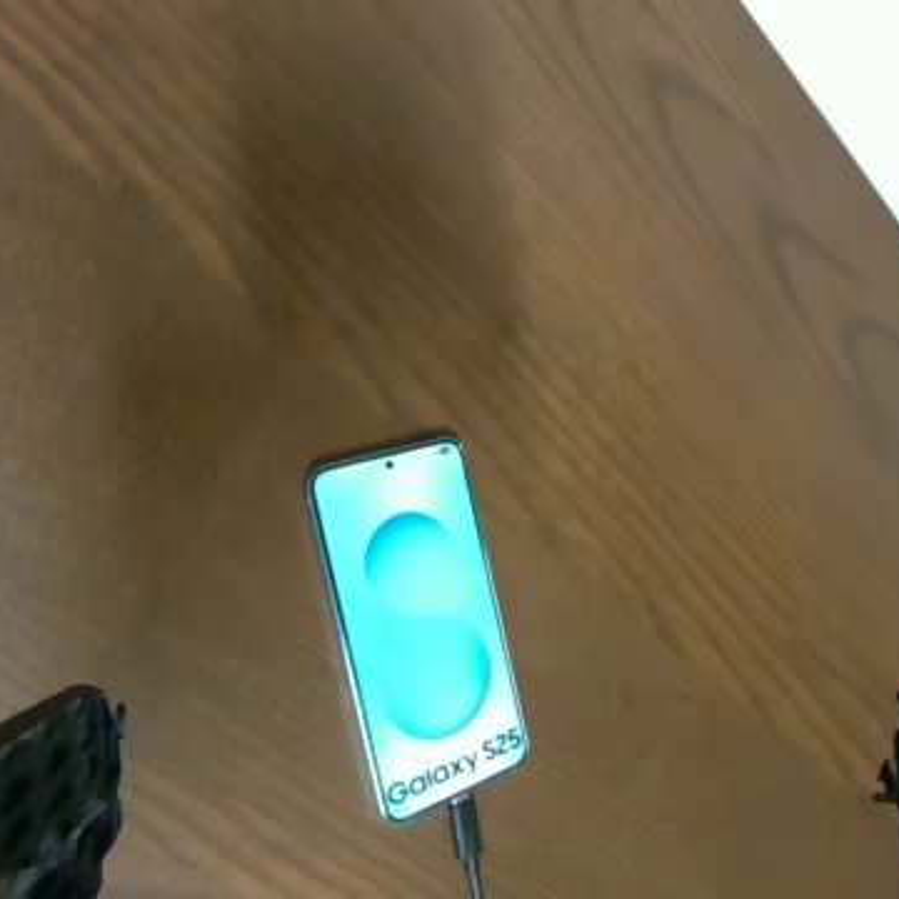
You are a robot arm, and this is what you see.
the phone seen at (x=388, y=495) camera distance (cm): 33.0
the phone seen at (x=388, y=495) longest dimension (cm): 14.6
